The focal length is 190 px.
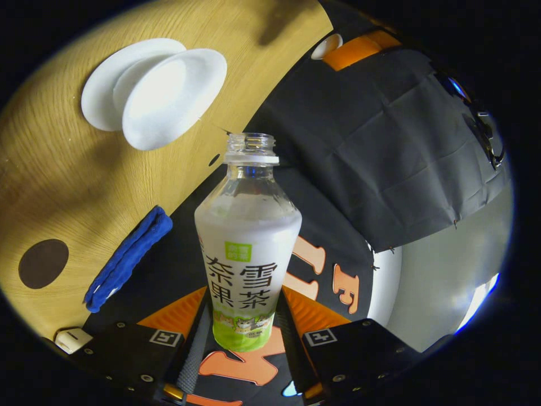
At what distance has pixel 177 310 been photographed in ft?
0.252

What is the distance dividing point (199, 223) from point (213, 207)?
0.034 ft

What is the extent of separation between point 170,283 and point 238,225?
49.6cm

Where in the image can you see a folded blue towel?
(128, 259)

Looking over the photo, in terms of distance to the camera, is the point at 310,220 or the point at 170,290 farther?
the point at 310,220

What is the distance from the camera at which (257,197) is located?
8.0cm

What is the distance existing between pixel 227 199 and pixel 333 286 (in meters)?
0.847

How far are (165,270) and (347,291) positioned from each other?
0.853 metres

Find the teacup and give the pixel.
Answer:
[173,99]

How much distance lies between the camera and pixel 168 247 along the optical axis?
468 mm

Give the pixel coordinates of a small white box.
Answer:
[72,340]

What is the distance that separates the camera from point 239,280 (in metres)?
0.079

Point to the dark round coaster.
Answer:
(44, 263)

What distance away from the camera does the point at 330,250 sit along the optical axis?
80.1cm

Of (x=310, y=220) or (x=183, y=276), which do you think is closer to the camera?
(x=183, y=276)

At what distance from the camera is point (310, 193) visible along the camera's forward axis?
0.845 meters

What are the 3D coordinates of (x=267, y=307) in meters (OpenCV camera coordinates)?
(0.001, 0.074, 0.096)

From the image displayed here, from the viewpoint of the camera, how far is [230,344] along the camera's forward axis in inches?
4.09

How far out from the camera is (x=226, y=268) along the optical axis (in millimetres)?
77

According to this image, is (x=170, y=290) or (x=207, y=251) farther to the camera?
(x=170, y=290)

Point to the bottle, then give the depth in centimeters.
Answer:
(247, 237), 6.9 centimeters

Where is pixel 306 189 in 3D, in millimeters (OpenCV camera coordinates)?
(171, -74, 840)
